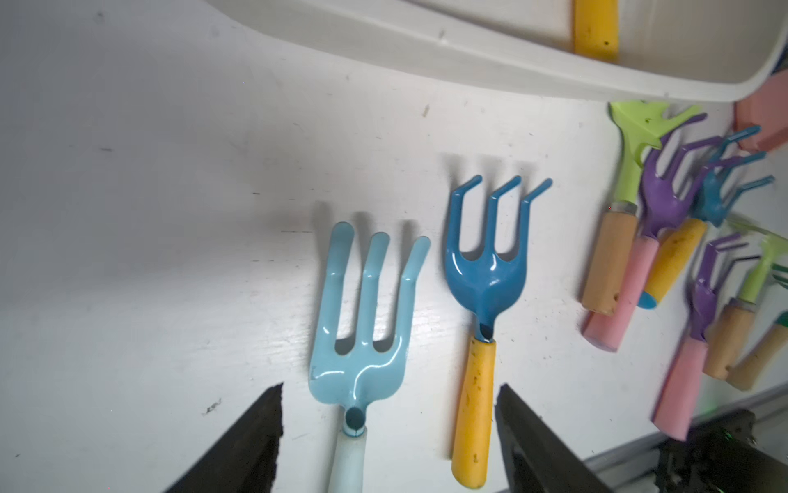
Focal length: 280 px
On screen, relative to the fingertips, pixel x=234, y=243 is higher.
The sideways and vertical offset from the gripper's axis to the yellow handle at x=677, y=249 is 0.27 m to the right and 0.04 m down.
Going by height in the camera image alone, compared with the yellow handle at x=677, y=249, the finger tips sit lower.
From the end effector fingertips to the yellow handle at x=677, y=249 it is 0.32 m.
